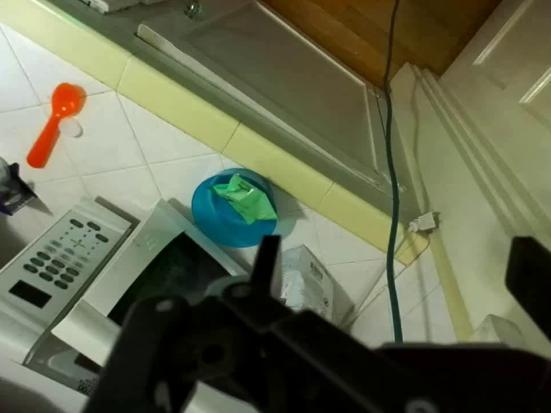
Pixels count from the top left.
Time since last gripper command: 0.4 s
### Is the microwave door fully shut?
No, the microwave door is standing open.

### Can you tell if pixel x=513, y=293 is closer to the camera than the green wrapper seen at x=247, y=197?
yes

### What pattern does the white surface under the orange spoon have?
square tiles with grout lines

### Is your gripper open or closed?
open

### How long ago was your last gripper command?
The last gripper command was 0.4 s ago.

